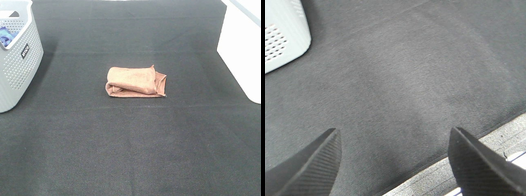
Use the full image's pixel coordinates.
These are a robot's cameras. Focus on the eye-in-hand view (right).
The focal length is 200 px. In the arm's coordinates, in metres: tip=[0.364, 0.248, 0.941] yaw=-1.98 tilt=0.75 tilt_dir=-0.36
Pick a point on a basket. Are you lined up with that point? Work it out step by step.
Basket: at (283, 36)
Spot straight below the gripper: (397, 160)
Error right in the picture ≈ -0.189 m
Error up in the picture ≈ 0.190 m
Picture right, in the arm's axes = (cos(yaw), sin(yaw)) = (cos(-1.98), sin(-1.98)) = (-0.398, -0.917)
Picture up, in the arm's axes = (-sin(yaw), cos(yaw)) = (0.917, -0.398)
Move = error right × picture right + error up × picture up = -0.189 × (-0.398, -0.917) + 0.190 × (0.917, -0.398) = (0.249, 0.098) m
New position = tip + move = (0.364, 0.248) + (0.249, 0.098) = (0.613, 0.346) m
Length of the move = √(0.249² + 0.098²) = 0.268 m
Lined up (within 0.02 m)? 0.268 ≥ 0.02, so no
